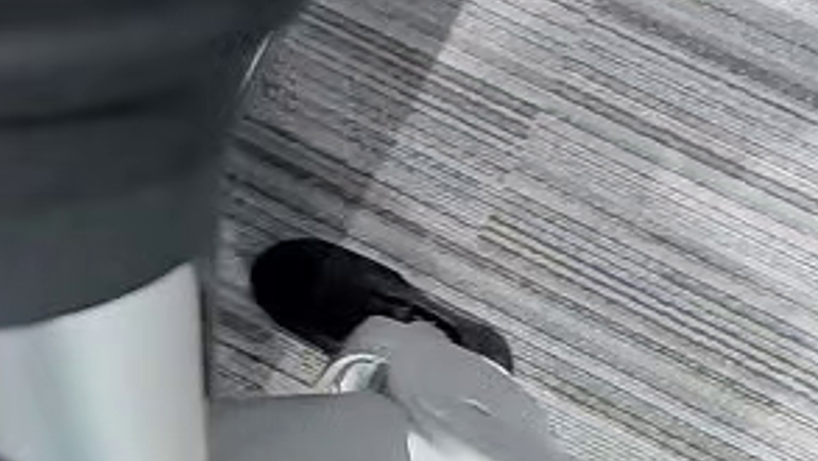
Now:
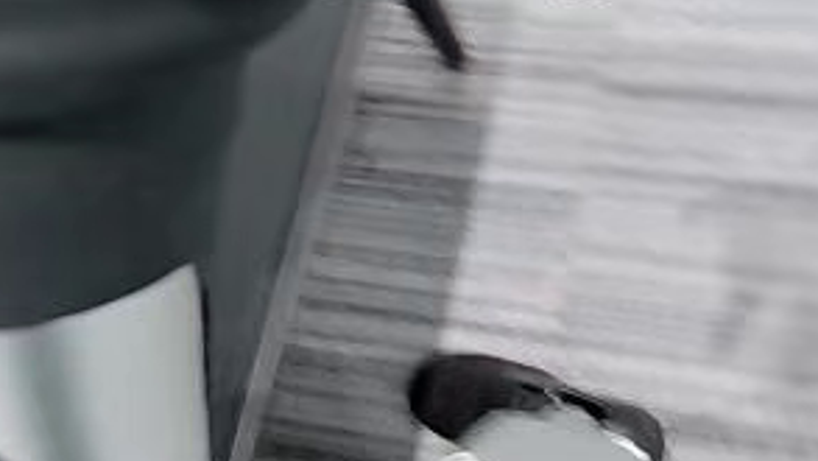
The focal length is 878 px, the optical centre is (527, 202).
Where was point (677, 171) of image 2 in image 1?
[638, 118]
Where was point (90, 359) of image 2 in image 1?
on the gripper
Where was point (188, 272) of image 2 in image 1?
on the gripper
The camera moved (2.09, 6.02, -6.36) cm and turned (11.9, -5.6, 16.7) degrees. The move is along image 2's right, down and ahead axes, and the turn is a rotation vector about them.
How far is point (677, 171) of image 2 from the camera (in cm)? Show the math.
Match in image 1: (638, 118)
Lens distortion: small
With the camera's turn undone = (638, 118) rotated by (-11.9, 5.6, -16.7) degrees = (723, 257)
Shift in y = 257 − 171 = 86 px
Pixels from centre = 257 − 202 = 55 px
Depth = (focal length × move down − pixels from centre × move ahead) / shift = (878 × 6.02 − 55 × (-6.36)) / 86 = (5285.56 − (-349.8)) / 86 = 5635.36 / 86 = 65.5 cm
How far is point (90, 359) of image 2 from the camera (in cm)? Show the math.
Match in image 1: it moves with the camera, so can't triangulate
Estimated depth ≈ 6.9 cm
